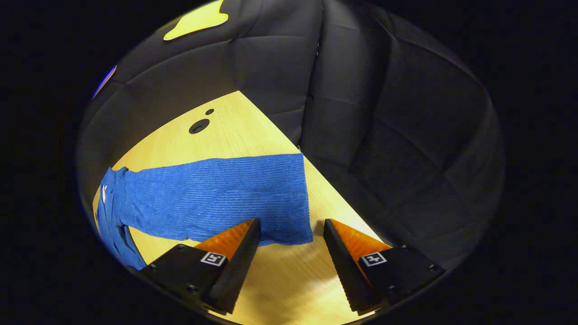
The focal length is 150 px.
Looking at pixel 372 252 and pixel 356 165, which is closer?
pixel 372 252

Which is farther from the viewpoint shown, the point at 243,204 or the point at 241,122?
the point at 241,122

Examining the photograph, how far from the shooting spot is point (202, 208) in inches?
5.99

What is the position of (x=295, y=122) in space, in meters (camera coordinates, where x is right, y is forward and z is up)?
(0.028, 0.618, 0.220)

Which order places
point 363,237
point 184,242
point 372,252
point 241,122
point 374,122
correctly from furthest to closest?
point 374,122 → point 241,122 → point 184,242 → point 363,237 → point 372,252

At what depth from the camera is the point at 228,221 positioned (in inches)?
5.70

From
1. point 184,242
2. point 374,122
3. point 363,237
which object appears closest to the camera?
point 363,237

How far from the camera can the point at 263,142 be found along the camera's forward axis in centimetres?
22.4

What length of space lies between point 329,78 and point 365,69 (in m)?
0.138

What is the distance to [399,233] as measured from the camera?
0.444 metres

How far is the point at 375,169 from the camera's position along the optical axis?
0.489m

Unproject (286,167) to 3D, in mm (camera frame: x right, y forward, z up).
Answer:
(-4, 188, -2)

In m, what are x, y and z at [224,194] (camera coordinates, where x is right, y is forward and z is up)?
(-0.083, 0.166, -0.041)

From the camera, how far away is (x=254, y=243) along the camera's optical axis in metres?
0.111

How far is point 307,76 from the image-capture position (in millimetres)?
439

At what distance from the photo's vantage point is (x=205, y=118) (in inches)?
11.15

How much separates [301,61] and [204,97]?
0.348 m

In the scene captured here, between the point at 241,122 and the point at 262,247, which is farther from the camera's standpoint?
the point at 241,122

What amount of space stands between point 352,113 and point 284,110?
263mm

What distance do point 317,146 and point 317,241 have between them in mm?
543

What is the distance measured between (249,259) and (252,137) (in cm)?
20.2

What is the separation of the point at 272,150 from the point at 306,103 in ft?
1.418

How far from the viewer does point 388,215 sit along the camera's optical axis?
0.483m
